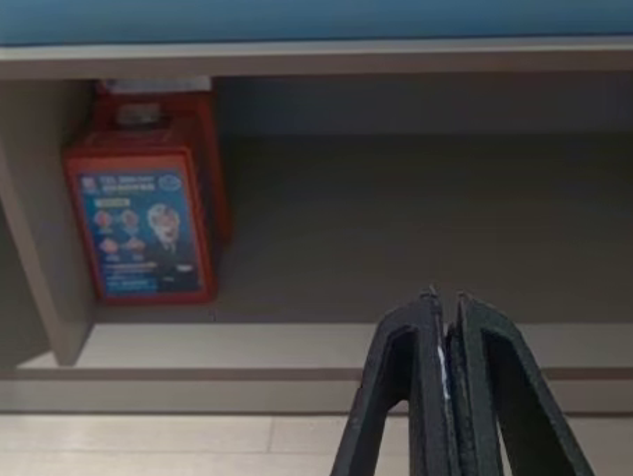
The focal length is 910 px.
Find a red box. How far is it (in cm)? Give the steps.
Pixel: (130, 168)
Endpoints: (123, 130), (163, 301)
Size in the image = sqrt((163 - 123)^2 + (301 - 130)^2) = 176 px
Actual size: about 19.4 cm
Distance from the camera = focal length * actual size / size in the image = 910 * 19.4 / 176 = 100.3 cm
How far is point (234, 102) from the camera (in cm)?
128.6
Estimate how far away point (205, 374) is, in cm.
98.0
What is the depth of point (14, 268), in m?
1.10
